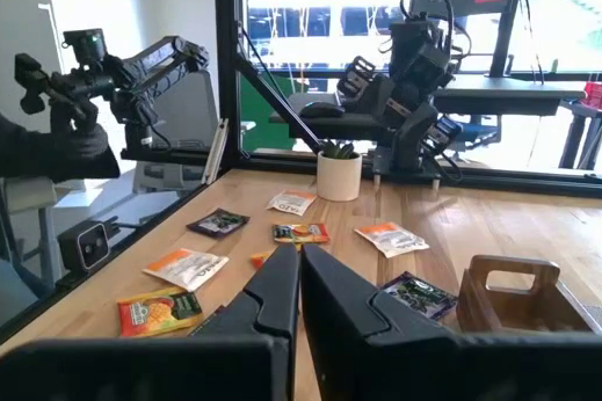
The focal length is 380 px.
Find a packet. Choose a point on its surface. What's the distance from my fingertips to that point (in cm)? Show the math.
Where the fingertips would meet: at (305, 258), depth ≈ 10.9 cm
Packet: at (161, 312), depth ≈ 36.9 cm
Forward = object depth - fingertip depth = 36.9 - 10.9 = 26.0 cm
Right of the fingertips ≈ -11.6 cm
Down from the fingertips ≈ 9.8 cm
Straight-line distance = √(forward² + right² + down²) = √(26.0² + (-11.6)² + 9.8²) = 30.1 cm
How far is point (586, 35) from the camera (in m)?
2.79
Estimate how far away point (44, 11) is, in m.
2.21
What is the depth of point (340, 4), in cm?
314.9
